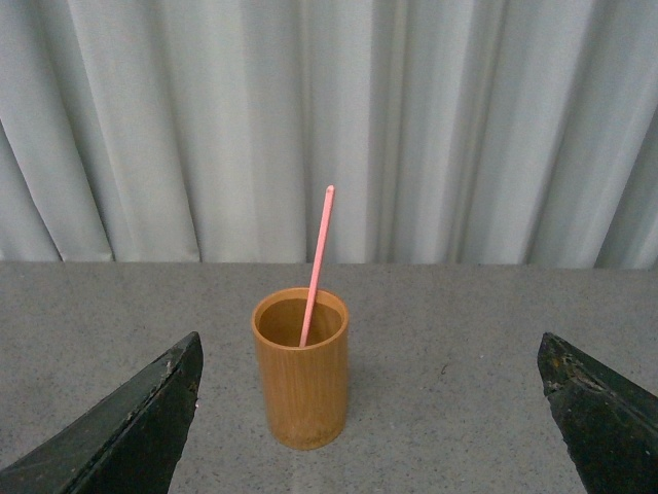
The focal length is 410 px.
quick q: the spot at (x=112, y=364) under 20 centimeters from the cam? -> No.
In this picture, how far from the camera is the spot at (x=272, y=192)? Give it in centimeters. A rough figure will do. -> Roughly 59 centimeters.
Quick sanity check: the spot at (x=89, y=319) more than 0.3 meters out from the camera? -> Yes.
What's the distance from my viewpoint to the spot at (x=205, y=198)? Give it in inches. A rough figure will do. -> Roughly 25 inches.
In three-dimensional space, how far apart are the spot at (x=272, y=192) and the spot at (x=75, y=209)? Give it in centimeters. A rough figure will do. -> Roughly 30 centimeters.
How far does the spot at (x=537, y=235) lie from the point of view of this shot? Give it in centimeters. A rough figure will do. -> Roughly 67 centimeters.
